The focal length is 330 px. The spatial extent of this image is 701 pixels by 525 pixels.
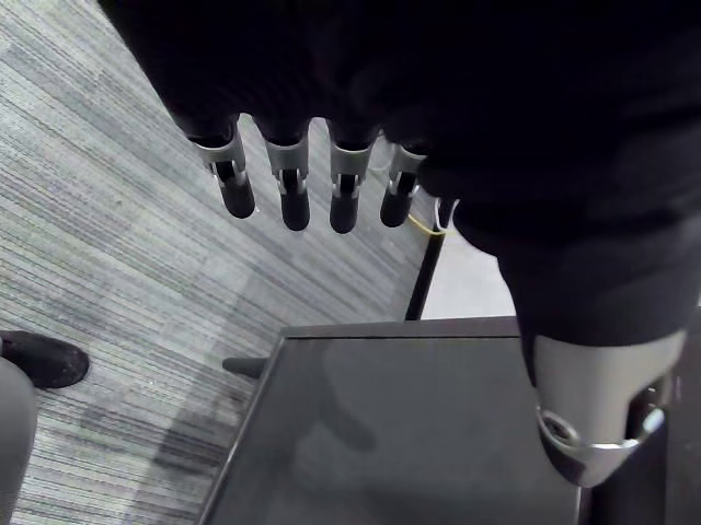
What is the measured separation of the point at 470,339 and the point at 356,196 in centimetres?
15.5

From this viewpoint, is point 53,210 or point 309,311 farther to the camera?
point 309,311

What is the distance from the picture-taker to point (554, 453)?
0.078 metres

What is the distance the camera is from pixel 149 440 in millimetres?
514

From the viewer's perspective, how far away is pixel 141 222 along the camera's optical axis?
1.791 feet

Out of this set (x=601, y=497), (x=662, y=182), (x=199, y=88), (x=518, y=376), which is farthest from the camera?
(x=518, y=376)

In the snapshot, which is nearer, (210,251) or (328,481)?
(328,481)

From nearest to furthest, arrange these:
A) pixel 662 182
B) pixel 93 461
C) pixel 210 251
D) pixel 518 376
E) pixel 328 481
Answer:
1. pixel 662 182
2. pixel 518 376
3. pixel 328 481
4. pixel 93 461
5. pixel 210 251

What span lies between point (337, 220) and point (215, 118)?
0.094 m

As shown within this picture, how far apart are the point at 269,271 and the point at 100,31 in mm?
491

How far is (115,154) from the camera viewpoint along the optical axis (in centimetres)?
53.6

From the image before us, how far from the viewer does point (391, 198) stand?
0.165 metres

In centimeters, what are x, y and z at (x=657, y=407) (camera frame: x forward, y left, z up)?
(6.0, -5.5, -2.5)

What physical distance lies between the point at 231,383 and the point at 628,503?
0.588m

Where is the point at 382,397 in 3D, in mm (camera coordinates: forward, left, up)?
(287, -20, -109)

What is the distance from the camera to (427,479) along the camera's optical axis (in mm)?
219

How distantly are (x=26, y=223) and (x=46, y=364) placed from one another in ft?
0.662

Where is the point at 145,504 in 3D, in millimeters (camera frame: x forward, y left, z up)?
(500, 329, -356)

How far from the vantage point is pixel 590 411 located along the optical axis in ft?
0.205

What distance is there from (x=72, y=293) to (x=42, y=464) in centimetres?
23.3

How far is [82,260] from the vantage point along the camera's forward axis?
494 mm

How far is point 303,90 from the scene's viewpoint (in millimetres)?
66
